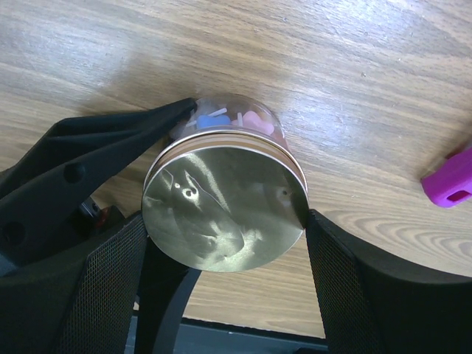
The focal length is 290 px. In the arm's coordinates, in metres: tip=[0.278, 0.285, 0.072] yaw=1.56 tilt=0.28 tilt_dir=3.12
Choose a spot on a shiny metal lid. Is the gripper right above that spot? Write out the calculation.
Shiny metal lid: at (225, 199)
Spot straight below the gripper: (226, 216)
Gap right in the image ≈ 0.000 m
Gap up in the image ≈ 0.017 m
Image right, in the arm's axes = (cos(yaw), sin(yaw)) = (cos(1.56), sin(1.56)) = (0.011, 1.000)
Image up, in the arm's axes = (-sin(yaw), cos(yaw)) = (-1.000, 0.011)
Move = gap right × image right + gap up × image up = 0.000 × (0.011, 1.000) + 0.017 × (-1.000, 0.011) = (-0.017, 0.000) m
New position = tip + move = (0.278, 0.285) + (-0.017, 0.000) = (0.261, 0.285) m
Distance to move = √((-0.017)² + 0.000²) = 0.017 m
Lined up (within 0.02 m)? 0.017 < 0.02, so yes
